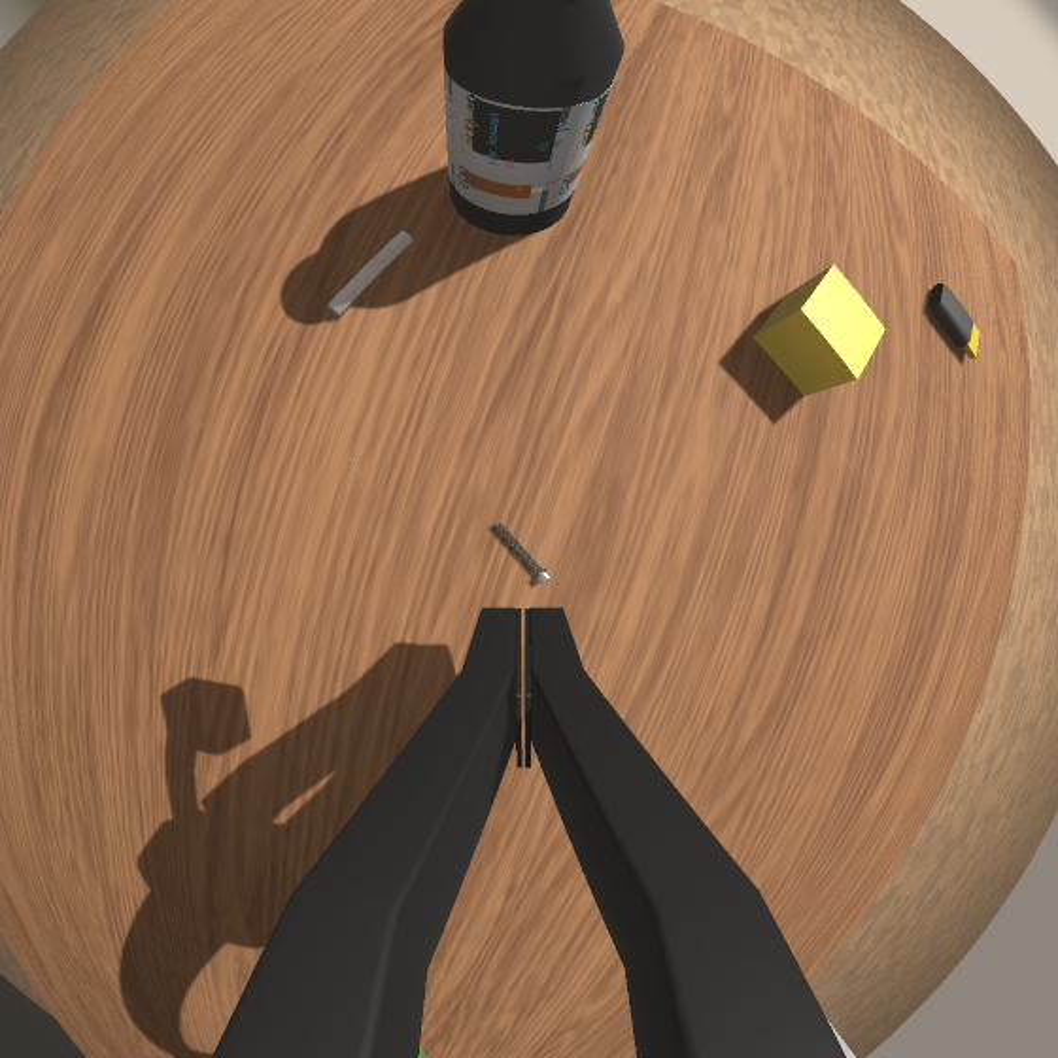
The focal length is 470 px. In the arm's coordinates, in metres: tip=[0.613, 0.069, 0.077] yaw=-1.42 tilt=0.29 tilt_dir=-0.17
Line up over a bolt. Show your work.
Bolt: pixel (524, 554)
Where the gripper would land: (509, 603)
Error right in the image ≈ 0.005 m
Error up in the image ≈ 0.018 m
Image right, in the arm's axes = (cos(yaw), sin(yaw)) = (cos(-1.42), sin(-1.42)) = (0.150, -0.989)
Image up, in the arm's axes = (-sin(yaw), cos(yaw)) = (0.989, 0.150)
Move = error right × image right + error up × image up = 0.005 × (0.150, -0.989) + 0.018 × (0.989, 0.150) = (0.019, -0.002) m
New position = tip + move = (0.613, 0.069) + (0.019, -0.002) = (0.632, 0.067) m
Distance to move = √(0.019² + (-0.002)²) = 0.019 m
Lined up before the move (within 0.02 m)? 0.019 < 0.02, so yes
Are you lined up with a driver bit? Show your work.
Driver bit: pixel (369, 273)
Where the gripper would land: (509, 603)
Error right in the image ≈ -0.052 m
Error up in the image ≈ 0.120 m
Image right, in the arm's axes = (cos(yaw), sin(yaw)) = (cos(-1.42), sin(-1.42)) = (0.150, -0.989)
Image up, in the arm's axes = (-sin(yaw), cos(yaw)) = (0.989, 0.150)
Move = error right × image right + error up × image up = -0.052 × (0.150, -0.989) + 0.120 × (0.989, 0.150) = (0.111, 0.069) m
New position = tip + move = (0.613, 0.069) + (0.111, 0.069) = (0.724, 0.138) m
Distance to move = √(0.111² + 0.069²) = 0.131 m
Lined up (within 0.02 m)? 0.131 ≥ 0.02, so no
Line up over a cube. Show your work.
Cube: pixel (820, 333)
Where the gripper would land: (509, 603)
Error right in the image ≈ 0.109 m
Error up in the image ≈ 0.098 m
Image right, in the arm's axes = (cos(yaw), sin(yaw)) = (cos(-1.42), sin(-1.42)) = (0.150, -0.989)
Image up, in the arm's axes = (-sin(yaw), cos(yaw)) = (0.989, 0.150)
Move = error right × image right + error up × image up = 0.109 × (0.150, -0.989) + 0.098 × (0.989, 0.150) = (0.113, -0.093) m
New position = tip + move = (0.613, 0.069) + (0.113, -0.093) = (0.726, -0.024) m
Distance to move = √(0.113² + (-0.093)²) = 0.146 m
Lined up before the move (within 0.02 m)? 0.146 ≥ 0.02, so no
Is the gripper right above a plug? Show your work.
Plug: pixel (955, 320)
Where the gripper would land: (509, 603)
Error right in the image ≈ 0.252 m
Error up in the image ≈ 0.146 m
Image right, in the arm's axes = (cos(yaw), sin(yaw)) = (cos(-1.42), sin(-1.42)) = (0.150, -0.989)
Image up, in the arm's axes = (-sin(yaw), cos(yaw)) = (0.989, 0.150)
Move = error right × image right + error up × image up = 0.252 × (0.150, -0.989) + 0.146 × (0.989, 0.150) = (0.182, -0.227) m
New position = tip + move = (0.613, 0.069) + (0.182, -0.227) = (0.795, -0.158) m
Distance to move = √(0.182² + (-0.227)²) = 0.291 m
Lined up (within 0.02 m)? 0.291 ≥ 0.02, so no
